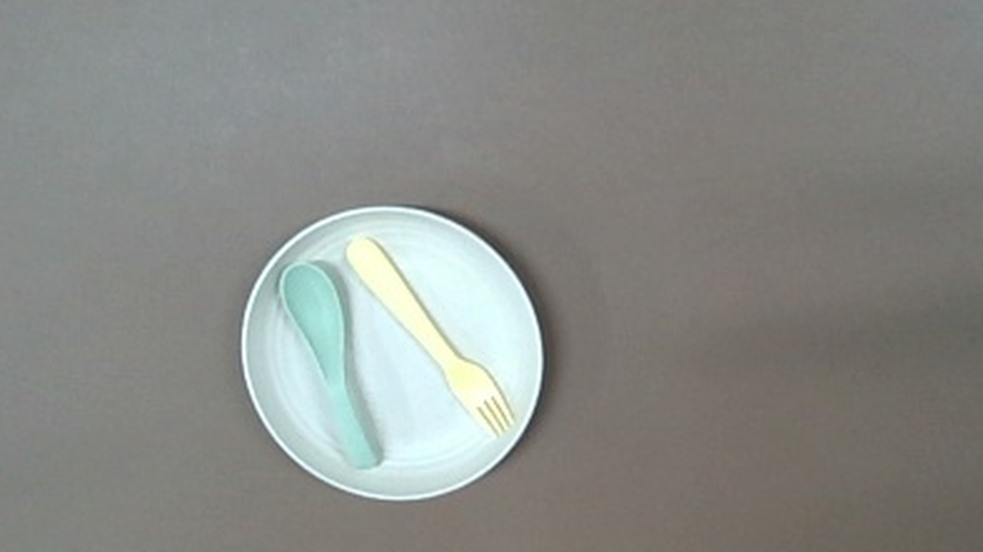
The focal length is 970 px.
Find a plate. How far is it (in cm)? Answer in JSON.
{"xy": [440, 448], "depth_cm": 66.1}
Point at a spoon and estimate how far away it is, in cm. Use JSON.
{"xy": [310, 298], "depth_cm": 63.8}
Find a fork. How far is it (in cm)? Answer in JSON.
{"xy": [467, 378], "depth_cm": 64.8}
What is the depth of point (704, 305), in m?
0.64
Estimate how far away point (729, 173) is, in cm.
62.0
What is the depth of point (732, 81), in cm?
60.8
